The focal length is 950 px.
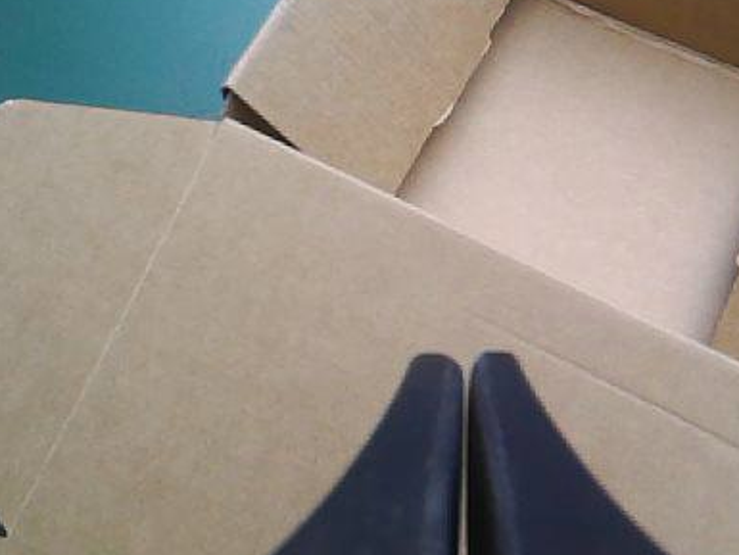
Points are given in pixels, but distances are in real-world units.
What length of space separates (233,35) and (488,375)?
1.408 feet

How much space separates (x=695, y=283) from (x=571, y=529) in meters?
0.366

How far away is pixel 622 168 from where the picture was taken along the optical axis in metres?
0.443

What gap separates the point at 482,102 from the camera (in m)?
0.459

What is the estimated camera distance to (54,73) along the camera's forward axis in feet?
1.661

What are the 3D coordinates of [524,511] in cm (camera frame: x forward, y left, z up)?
(8.4, -1.4, -2.0)

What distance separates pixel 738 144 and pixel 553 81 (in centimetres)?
9.4

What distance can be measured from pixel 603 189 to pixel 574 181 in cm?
1.4

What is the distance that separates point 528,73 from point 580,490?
0.398 meters

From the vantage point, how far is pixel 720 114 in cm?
44.8

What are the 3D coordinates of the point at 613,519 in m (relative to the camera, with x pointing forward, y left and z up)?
(0.083, -0.021, -0.021)

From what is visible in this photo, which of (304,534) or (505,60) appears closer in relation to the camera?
(304,534)

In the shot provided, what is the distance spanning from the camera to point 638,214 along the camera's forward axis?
0.434 meters

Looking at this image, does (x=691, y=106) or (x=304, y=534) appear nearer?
(x=304, y=534)

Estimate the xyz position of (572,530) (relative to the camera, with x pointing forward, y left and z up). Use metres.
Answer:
(0.081, -0.017, -0.021)

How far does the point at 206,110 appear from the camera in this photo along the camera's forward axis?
49.4 cm

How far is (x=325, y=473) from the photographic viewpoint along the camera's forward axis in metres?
0.280

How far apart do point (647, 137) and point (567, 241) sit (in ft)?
0.225

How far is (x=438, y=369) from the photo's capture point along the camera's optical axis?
0.372ft

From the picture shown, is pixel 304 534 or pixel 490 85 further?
pixel 490 85

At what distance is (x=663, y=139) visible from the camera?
1.464ft
